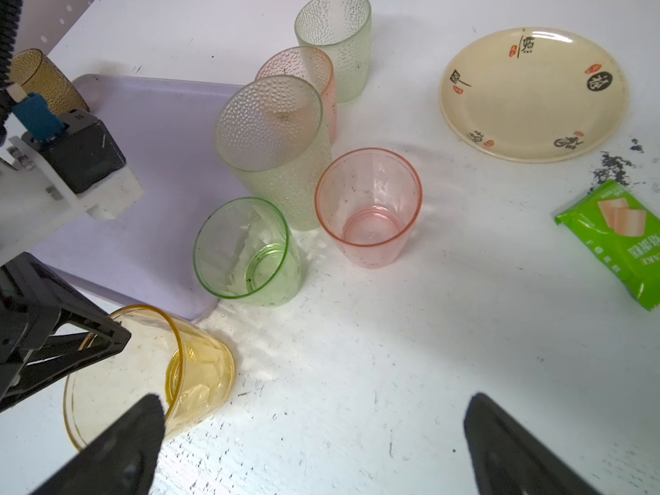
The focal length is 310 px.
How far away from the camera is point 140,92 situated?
41.7cm

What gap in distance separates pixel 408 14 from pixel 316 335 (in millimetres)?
374

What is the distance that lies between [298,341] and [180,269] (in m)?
0.143

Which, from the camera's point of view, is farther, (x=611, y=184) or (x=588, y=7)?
(x=588, y=7)

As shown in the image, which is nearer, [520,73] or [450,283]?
[450,283]

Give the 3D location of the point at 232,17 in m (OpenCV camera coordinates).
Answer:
(-0.146, -0.324, 0.440)

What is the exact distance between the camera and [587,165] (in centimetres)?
27.1

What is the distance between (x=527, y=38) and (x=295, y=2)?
30.5cm

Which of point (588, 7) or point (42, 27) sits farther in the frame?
point (42, 27)

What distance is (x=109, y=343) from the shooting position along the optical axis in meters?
0.204

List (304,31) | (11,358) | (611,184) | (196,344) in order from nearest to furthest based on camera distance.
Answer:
(11,358) < (196,344) < (611,184) < (304,31)

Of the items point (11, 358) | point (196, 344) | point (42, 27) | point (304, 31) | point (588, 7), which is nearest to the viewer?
point (11, 358)

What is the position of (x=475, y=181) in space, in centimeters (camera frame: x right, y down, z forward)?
(13.2, -5.7, 28.5)

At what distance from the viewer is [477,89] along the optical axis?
31.3 cm

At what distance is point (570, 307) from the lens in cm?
23.9

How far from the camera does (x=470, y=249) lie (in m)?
0.265

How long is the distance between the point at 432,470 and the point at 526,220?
7.67 inches

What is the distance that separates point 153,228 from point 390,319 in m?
0.267

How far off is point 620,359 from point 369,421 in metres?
0.177

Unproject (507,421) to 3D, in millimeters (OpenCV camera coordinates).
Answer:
(45, 42, 83)

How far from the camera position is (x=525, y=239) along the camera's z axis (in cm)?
26.1

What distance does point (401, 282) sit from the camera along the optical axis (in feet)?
0.875

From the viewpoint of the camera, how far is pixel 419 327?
253mm
